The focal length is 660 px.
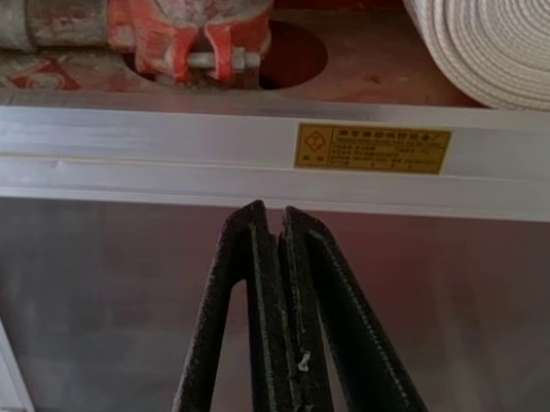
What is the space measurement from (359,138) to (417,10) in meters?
0.08

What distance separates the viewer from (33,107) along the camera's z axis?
15.89 inches

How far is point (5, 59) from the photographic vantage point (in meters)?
0.46

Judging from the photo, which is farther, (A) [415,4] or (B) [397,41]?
(B) [397,41]

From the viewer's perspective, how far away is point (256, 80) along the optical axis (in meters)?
0.44

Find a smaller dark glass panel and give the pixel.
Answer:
(504, 333)

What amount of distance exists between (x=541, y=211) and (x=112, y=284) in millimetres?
311

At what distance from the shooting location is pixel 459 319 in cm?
53.8

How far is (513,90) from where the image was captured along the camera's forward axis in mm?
428

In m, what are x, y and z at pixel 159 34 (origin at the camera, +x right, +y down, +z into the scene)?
(-0.073, -0.108, 0.424)

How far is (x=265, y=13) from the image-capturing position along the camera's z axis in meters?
0.44

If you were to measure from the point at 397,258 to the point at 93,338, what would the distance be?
0.869ft

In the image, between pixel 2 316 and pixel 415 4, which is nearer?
pixel 415 4

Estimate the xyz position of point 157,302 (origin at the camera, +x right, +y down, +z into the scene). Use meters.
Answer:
(-0.094, 0.077, 0.527)

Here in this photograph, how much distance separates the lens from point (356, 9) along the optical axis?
53.7 centimetres

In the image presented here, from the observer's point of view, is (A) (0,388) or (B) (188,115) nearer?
(B) (188,115)

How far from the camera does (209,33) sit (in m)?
0.42

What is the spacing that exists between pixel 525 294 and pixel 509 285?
0.02 meters
